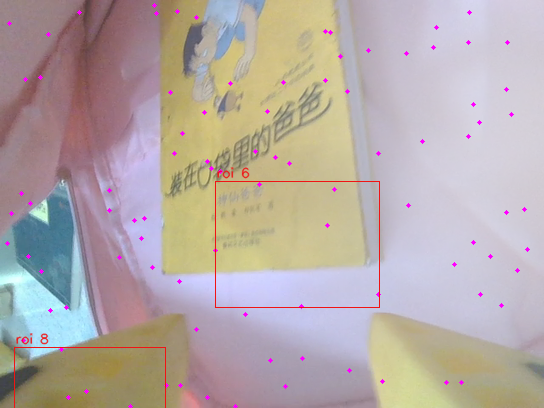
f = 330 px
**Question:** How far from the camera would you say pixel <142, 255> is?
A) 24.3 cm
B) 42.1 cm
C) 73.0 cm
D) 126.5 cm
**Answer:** A

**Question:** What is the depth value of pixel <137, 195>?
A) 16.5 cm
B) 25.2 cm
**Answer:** B

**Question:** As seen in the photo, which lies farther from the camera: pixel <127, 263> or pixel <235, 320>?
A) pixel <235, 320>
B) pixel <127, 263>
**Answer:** B

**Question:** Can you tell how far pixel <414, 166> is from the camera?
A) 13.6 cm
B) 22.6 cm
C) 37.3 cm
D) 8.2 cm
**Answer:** A

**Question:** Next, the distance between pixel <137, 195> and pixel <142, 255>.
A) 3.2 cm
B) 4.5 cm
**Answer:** B

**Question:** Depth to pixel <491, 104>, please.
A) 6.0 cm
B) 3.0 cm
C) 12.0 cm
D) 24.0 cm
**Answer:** C

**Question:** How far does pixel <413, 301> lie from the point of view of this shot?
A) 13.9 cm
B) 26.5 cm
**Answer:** A

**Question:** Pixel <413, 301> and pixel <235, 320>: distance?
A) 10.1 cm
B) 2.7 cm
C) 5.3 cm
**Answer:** A

